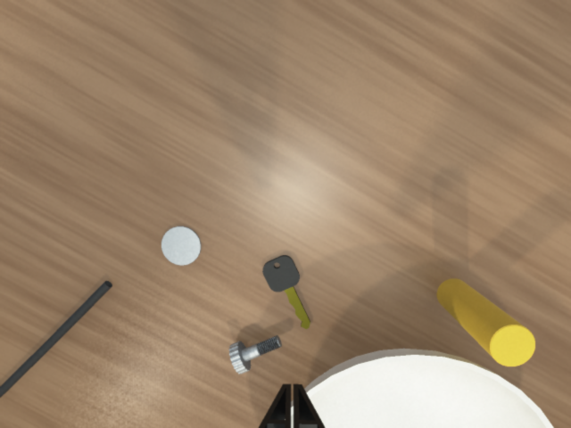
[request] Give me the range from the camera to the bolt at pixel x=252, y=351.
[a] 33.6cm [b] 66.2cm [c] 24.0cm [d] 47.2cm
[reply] c
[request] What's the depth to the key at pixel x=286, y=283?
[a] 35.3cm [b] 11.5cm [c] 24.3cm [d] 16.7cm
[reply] c
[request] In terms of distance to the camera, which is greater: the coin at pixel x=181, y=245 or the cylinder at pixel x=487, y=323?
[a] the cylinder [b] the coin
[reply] b
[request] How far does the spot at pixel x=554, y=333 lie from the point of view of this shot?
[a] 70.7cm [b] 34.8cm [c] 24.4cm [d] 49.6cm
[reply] c
